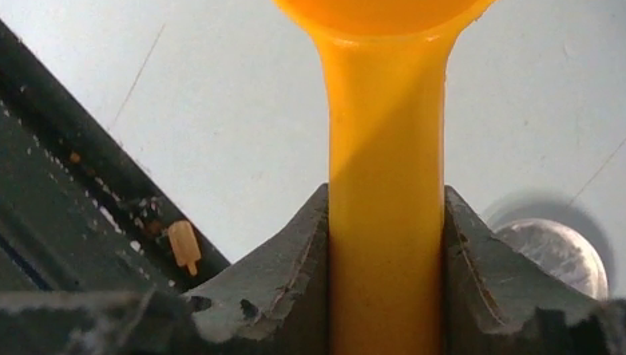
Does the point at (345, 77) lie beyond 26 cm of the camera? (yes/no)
no
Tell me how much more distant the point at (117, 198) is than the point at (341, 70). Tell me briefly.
It's 28.3 cm deeper.
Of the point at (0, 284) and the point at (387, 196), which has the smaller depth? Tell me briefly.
That's the point at (387, 196).
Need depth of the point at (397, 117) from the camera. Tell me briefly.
Close to 10.6 cm.
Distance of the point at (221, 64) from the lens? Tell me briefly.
I'd say 37.2 cm.
